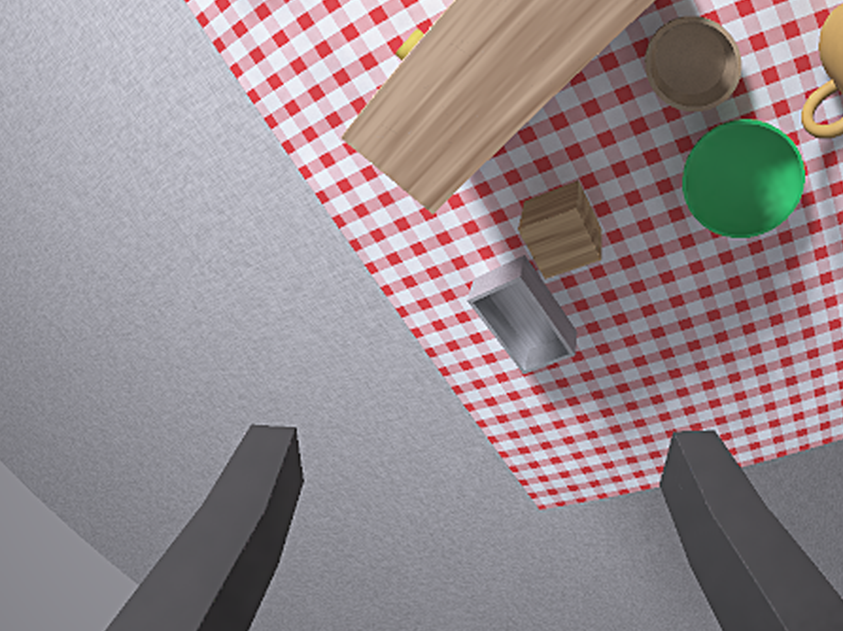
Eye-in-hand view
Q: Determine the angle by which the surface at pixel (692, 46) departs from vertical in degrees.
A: 90 degrees
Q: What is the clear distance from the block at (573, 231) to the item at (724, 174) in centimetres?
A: 8.0 centimetres
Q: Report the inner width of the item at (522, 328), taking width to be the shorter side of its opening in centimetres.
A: 5.1 centimetres
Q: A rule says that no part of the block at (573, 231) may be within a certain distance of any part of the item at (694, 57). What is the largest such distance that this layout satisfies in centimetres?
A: 10.4 centimetres
